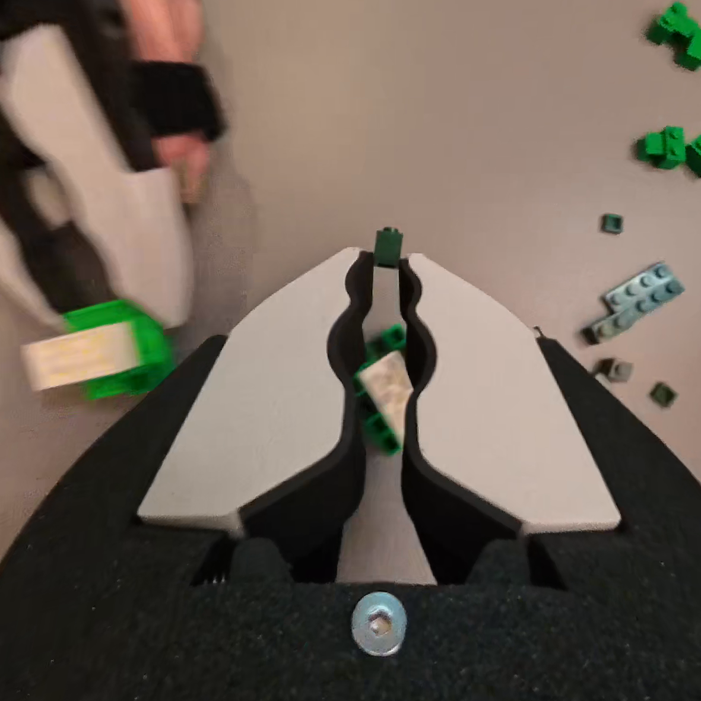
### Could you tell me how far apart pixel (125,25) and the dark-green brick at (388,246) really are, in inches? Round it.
4 inches

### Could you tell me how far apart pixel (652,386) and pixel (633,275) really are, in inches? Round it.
2 inches

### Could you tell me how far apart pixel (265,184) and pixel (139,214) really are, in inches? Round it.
3 inches

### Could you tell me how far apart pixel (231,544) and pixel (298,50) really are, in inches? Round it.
9 inches

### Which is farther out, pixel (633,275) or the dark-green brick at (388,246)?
Pixel (633,275)

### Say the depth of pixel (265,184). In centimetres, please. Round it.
21 centimetres

